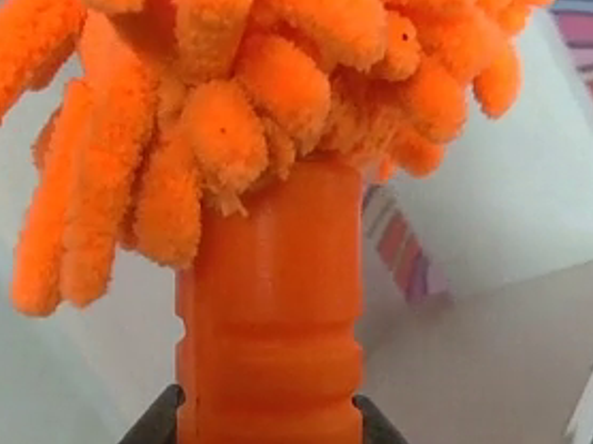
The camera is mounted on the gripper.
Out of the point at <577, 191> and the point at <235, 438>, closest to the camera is the point at <235, 438>.
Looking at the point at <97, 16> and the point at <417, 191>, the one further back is the point at <417, 191>.
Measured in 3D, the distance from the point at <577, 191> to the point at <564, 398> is 8.7 centimeters.
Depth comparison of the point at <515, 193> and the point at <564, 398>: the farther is the point at <515, 193>.
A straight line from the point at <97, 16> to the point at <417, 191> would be 23.9 centimeters long.
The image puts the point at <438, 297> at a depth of 35.5 centimeters.
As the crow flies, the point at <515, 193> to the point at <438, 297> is 6.9 centimeters.
